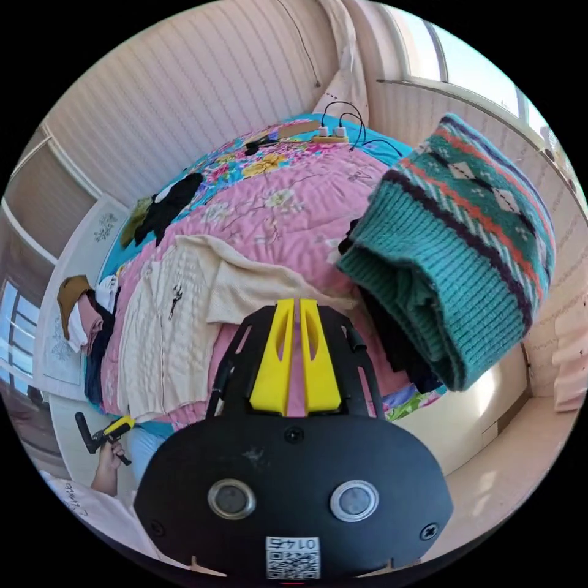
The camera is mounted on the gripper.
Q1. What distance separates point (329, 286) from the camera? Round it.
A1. 42cm

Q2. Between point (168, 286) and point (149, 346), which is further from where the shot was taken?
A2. Point (168, 286)

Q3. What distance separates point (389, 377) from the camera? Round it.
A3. 32cm

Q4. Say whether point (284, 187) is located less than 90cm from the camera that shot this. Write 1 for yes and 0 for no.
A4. 1

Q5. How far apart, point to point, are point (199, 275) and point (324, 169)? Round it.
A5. 69cm

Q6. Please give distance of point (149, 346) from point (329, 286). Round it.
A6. 72cm

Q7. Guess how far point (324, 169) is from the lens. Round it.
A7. 63cm

